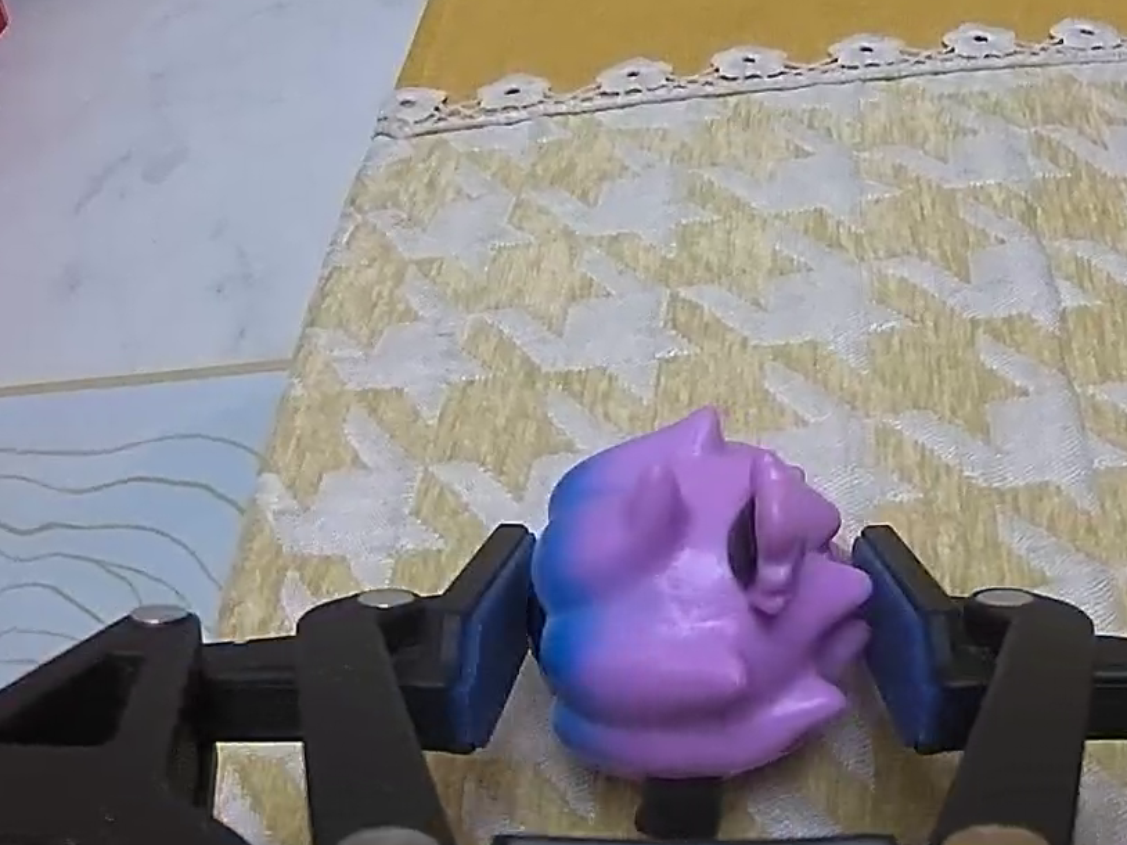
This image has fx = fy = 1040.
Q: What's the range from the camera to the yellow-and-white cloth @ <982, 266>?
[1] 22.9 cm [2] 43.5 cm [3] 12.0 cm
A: 1
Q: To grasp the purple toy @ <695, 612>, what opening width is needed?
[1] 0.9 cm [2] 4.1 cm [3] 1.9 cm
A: 2
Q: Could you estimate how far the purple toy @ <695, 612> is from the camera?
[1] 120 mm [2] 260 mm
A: 1
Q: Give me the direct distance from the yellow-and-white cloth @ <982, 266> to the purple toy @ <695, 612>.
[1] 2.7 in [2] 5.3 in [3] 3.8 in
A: 2
